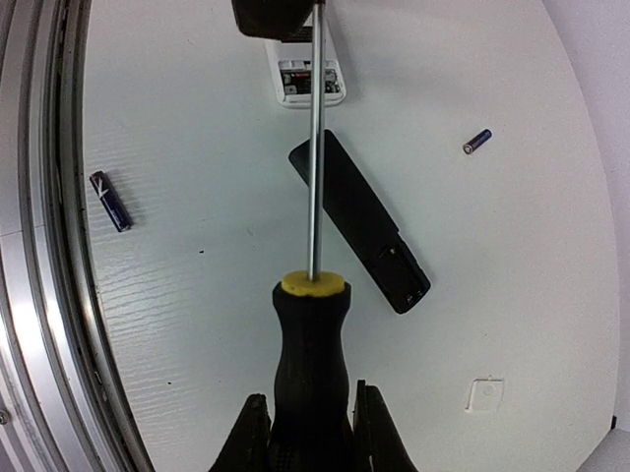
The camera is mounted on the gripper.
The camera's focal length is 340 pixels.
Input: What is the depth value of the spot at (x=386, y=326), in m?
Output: Approx. 0.255 m
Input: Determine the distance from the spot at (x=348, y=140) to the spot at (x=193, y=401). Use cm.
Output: Approx. 22.6 cm
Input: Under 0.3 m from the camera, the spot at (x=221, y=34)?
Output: Yes
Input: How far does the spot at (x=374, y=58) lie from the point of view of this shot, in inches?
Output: Approx. 10.8 in
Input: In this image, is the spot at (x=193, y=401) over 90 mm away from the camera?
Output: Yes
